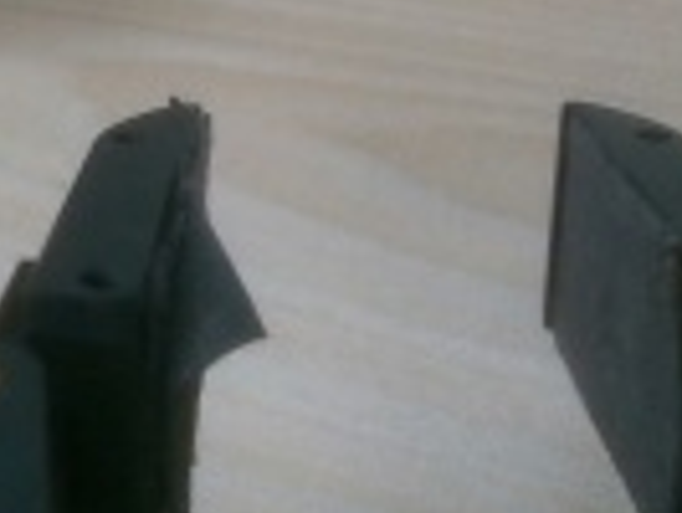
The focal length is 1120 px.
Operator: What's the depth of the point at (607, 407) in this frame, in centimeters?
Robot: About 9.6 centimeters
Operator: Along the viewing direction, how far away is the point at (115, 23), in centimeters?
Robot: About 19.1 centimeters
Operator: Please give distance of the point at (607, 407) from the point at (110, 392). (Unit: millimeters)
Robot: About 43 millimeters
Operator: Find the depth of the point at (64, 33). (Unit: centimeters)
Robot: About 19.3 centimeters
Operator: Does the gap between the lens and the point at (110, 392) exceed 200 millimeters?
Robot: No
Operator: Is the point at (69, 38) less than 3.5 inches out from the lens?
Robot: No
